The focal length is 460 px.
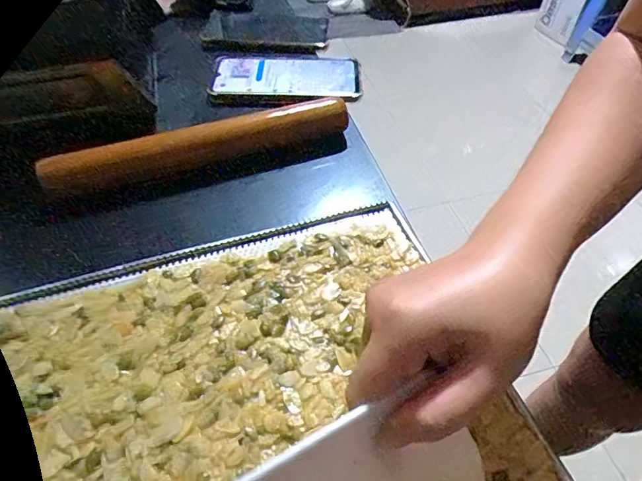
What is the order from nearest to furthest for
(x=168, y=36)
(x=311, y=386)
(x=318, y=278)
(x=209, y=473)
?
(x=209, y=473)
(x=311, y=386)
(x=318, y=278)
(x=168, y=36)

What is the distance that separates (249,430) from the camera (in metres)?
0.27

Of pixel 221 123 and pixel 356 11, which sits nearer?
pixel 221 123

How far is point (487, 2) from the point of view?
8.100 ft

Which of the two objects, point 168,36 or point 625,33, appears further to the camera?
point 168,36

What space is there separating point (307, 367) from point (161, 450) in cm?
9.8

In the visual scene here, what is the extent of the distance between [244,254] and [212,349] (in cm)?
8.4

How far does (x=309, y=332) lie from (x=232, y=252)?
0.10 metres

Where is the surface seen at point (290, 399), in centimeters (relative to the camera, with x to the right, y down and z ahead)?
(-1.9, 9.8, 28.4)

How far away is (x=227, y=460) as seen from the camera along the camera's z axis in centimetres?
26.4

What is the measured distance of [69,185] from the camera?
38.9 centimetres

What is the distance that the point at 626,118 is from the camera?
27.3cm

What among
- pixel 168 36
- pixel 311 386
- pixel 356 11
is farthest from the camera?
pixel 356 11

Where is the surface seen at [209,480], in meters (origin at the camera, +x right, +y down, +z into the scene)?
(-0.063, 0.134, 0.257)

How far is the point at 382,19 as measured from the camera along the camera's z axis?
2.43m

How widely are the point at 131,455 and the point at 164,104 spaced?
0.35 meters

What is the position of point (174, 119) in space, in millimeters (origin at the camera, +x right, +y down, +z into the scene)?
(-161, -134, 506)

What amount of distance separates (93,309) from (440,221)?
2298 mm

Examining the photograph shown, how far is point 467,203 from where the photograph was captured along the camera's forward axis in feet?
7.91

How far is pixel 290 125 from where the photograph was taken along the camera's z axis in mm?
434

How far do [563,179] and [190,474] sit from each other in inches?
10.72

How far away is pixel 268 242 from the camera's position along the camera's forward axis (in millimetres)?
371
